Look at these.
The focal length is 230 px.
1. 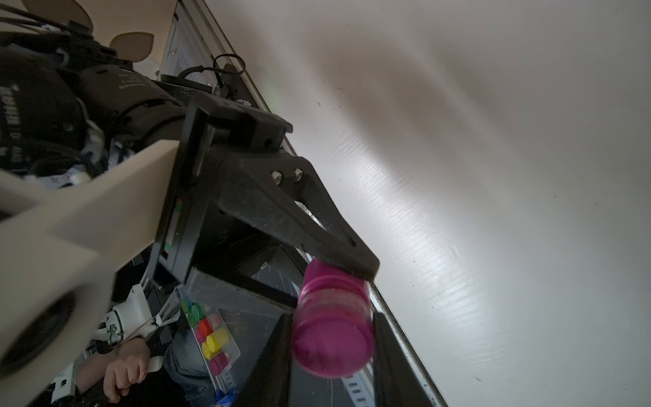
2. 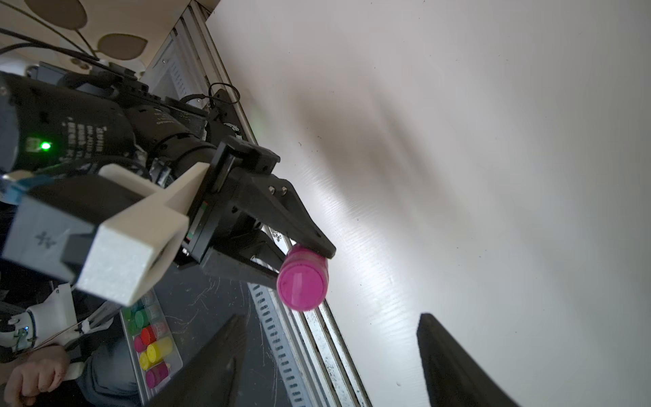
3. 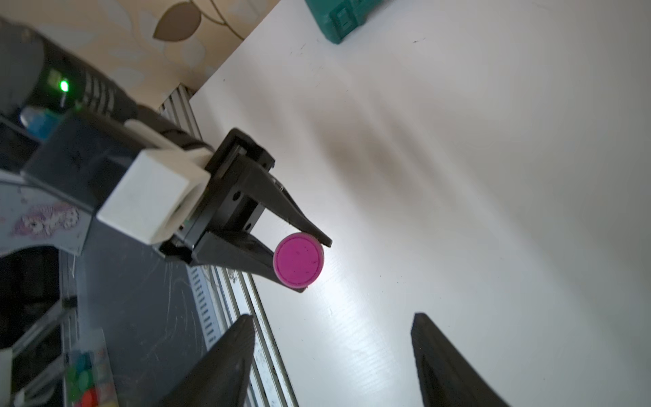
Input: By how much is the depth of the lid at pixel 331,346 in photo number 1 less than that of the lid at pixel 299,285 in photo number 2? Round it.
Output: 6 cm
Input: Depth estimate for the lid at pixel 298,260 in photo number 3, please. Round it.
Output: roughly 16 cm
